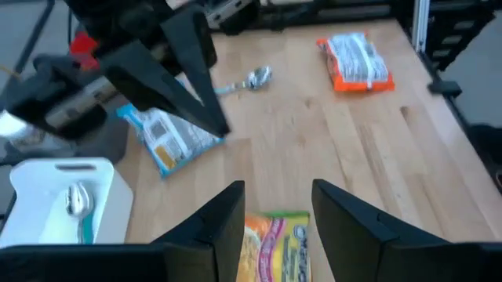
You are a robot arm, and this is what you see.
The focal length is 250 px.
> on the wrist cam picture how far up or down is the packet at <274, 243> from where the fingers aim
A) down: 17.4 cm
B) up: 17.4 cm
A
> How far must I push the gripper forward so the fingertips line up with the packet at <274, 243>?
A) 9.2 cm
B) 16.4 cm
B
